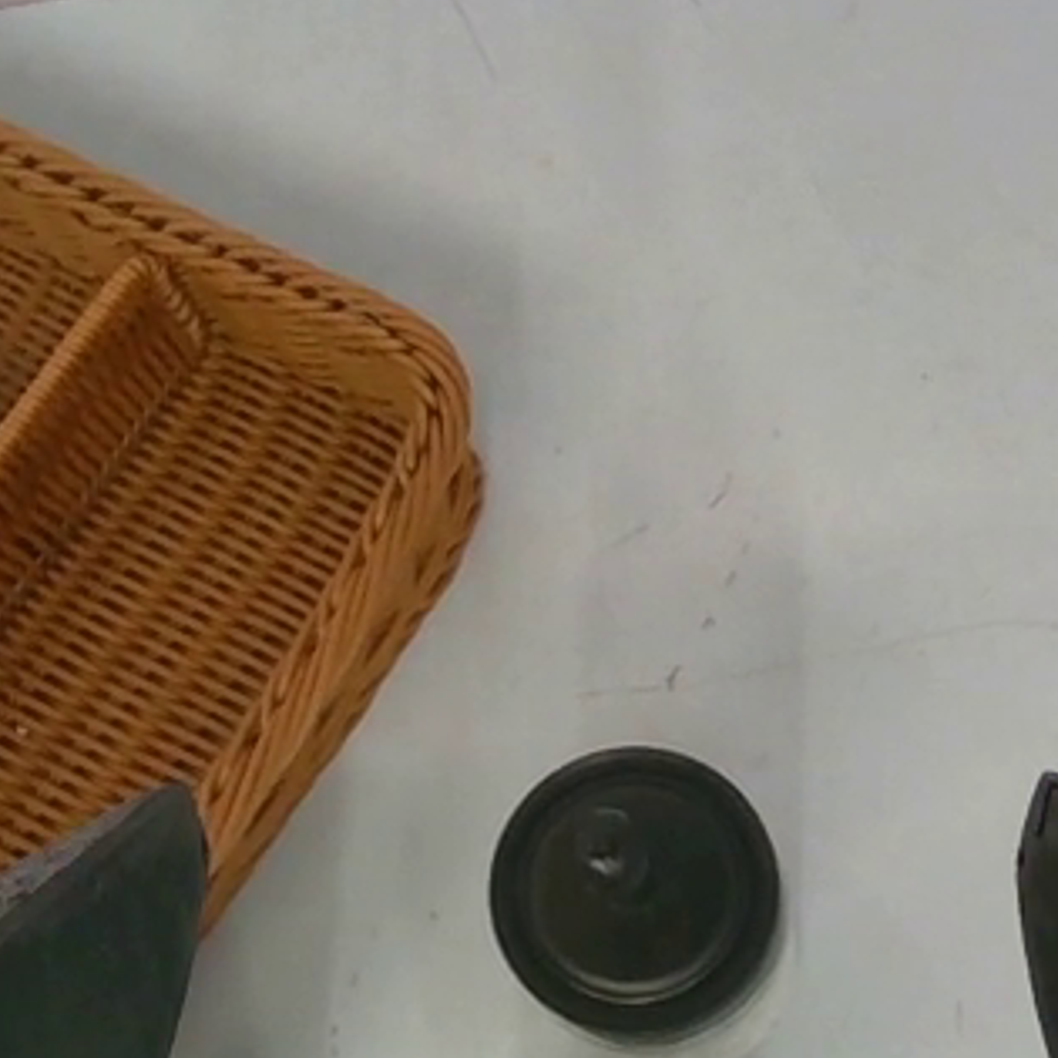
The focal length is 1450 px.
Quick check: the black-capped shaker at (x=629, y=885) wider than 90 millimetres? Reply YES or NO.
NO
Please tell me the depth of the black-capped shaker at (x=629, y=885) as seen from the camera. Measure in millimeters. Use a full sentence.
The camera is separated from the black-capped shaker at (x=629, y=885) by 304 millimetres.
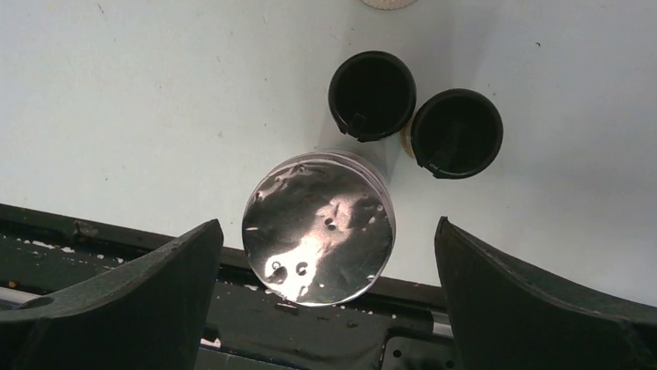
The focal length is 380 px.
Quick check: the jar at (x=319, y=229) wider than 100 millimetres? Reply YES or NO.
NO
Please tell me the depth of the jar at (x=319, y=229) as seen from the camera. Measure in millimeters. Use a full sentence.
The camera is separated from the jar at (x=319, y=229) by 144 millimetres.
